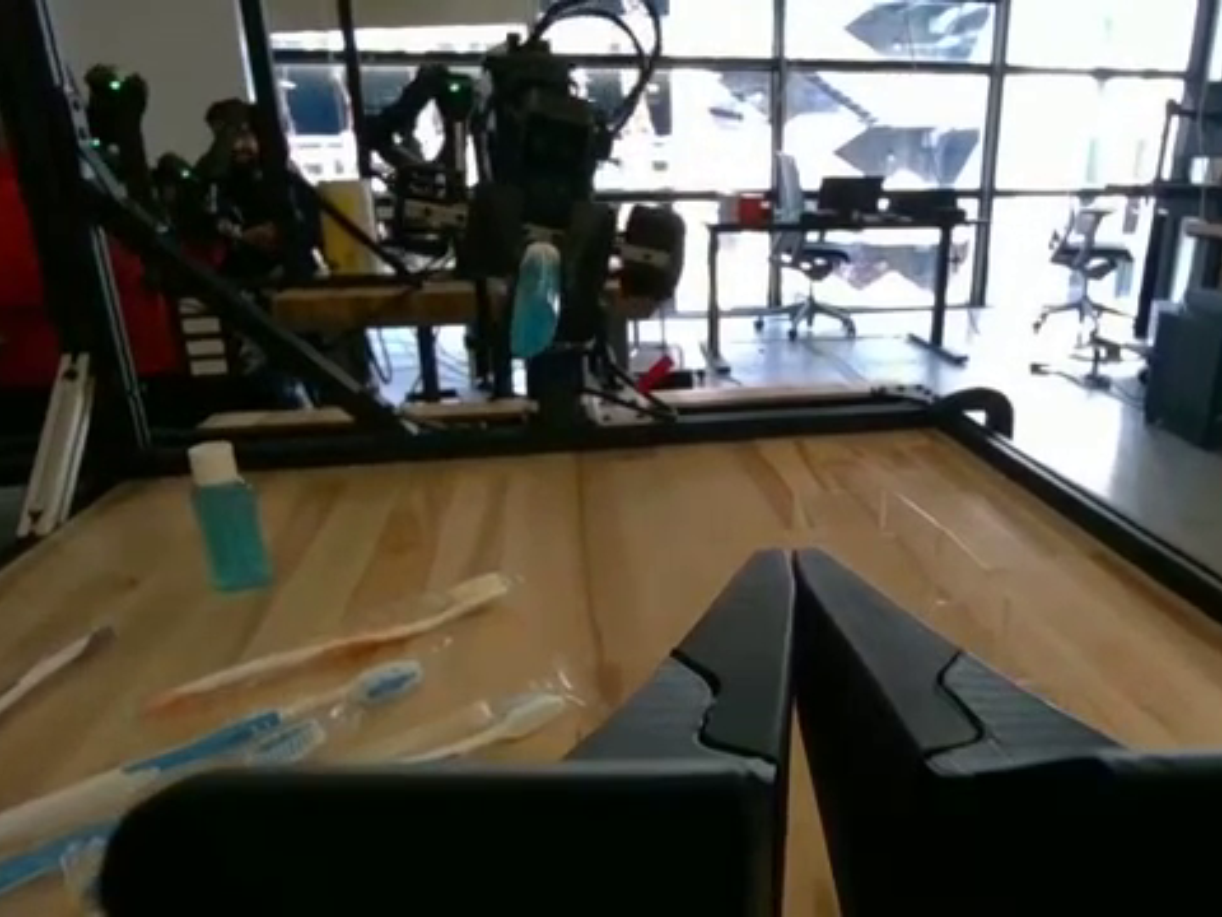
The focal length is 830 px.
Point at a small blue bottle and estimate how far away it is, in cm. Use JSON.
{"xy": [225, 497], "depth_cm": 48.0}
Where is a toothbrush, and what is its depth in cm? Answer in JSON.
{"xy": [105, 790], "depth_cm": 32.9}
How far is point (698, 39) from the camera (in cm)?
423.6
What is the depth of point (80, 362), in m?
0.64
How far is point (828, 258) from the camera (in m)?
4.48
